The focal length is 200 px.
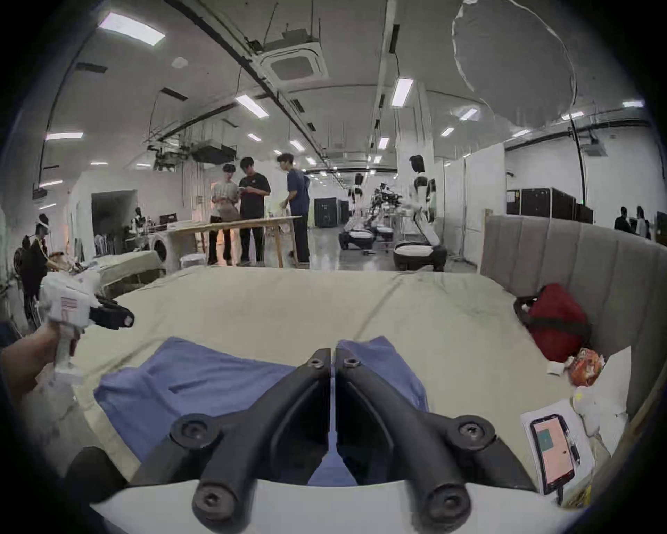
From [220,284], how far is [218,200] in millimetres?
2412

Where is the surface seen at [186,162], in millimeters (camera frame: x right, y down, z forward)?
(-5730, -4099, 5570)

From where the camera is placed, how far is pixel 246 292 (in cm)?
80.1

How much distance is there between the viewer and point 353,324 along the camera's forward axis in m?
0.561

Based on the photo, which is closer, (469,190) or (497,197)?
(497,197)

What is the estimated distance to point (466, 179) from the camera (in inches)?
98.99

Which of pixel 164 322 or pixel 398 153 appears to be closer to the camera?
pixel 164 322

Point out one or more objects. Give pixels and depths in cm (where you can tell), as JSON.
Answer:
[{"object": "padded grey headboard", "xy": [576, 259]}, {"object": "phone", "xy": [552, 452]}, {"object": "shirt", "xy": [181, 386], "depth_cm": 28.3}, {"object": "red bag", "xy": [557, 321]}]

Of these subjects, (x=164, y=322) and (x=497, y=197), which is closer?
(x=164, y=322)

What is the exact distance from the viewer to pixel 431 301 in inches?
26.58

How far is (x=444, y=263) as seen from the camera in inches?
89.84

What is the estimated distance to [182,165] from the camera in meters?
5.606

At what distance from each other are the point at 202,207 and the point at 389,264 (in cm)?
750.8

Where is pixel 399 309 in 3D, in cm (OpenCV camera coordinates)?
(22.4, 14.4, 63.9)

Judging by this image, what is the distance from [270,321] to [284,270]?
1.912 ft

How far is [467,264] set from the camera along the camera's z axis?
8.886 ft

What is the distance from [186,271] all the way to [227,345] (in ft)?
3.378

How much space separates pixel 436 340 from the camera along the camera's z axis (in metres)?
0.453
